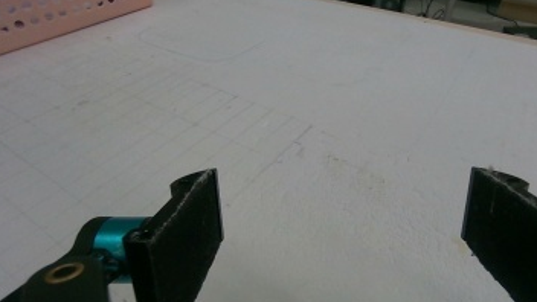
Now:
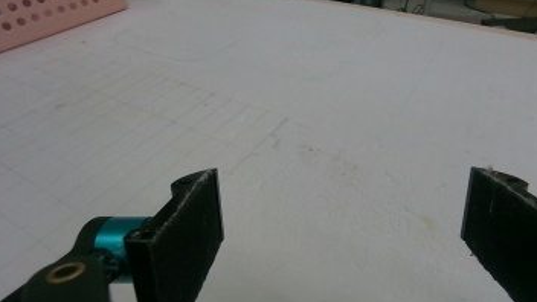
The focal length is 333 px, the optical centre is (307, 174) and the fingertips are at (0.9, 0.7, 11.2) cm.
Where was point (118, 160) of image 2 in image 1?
[139, 162]
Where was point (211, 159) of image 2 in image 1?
[234, 165]
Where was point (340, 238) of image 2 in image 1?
[367, 257]
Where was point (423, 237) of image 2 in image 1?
[454, 260]
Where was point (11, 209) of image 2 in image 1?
[32, 208]
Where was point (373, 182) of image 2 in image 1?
[400, 197]
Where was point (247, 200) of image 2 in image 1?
[270, 210]
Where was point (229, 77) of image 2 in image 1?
[253, 79]
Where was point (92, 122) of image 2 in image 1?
[114, 121]
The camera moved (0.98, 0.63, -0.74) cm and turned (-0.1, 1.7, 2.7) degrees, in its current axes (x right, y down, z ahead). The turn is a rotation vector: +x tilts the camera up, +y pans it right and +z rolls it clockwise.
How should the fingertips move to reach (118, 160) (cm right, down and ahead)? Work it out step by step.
Same point in image 1: (139, 162)
Lens distortion: small, but the parallax is too slight for a reliable depth
Estimated depth ≈ 23.3 cm
Right of the camera ≈ -13.4 cm
Down from the camera ≈ -1.0 cm
From the fingertips = (right, down, depth) − fingertips = (-13.4, -1.0, 23.3) − (0.9, 0.7, 11.2) = (-14.3, -1.7, 12.1) cm
If I closed now, would that point be between the fingertips? no
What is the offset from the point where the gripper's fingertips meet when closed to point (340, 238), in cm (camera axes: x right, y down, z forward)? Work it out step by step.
Same point in image 1: (367, 257)
Lens distortion: small
With the camera's turn undone = (367, 257) rotated by (0.1, -1.7, -2.7) degrees = (361, 253)
Disparity in x = 361 − 340 = 21 px
Pixels from centre = 361 − 307 = 54 px
Depth = (focal length × move right − pixels from centre × move ahead) ÷ disparity = (333 × 0.98 − 54 × (-0.74)) ÷ 21 = (326.34 − (-39.96)) ÷ 21 = 366.3 ÷ 21 = 17.4 cm
Right of the camera = (x − centre x) × depth ÷ focal length = (340 − 307) × 17.4 ÷ 333 = 1.7 cm
Down from the camera = (y − centre y) × depth ÷ focal length = (238 − 174) × 17.4 ÷ 333 = 3.3 cm
From the fingertips = (right, down, depth) − fingertips = (1.7, 3.3, 17.4) − (0.9, 0.7, 11.2) = (0.8, 2.6, 6.2) cm
If I closed now, would that point be between the fingertips? no
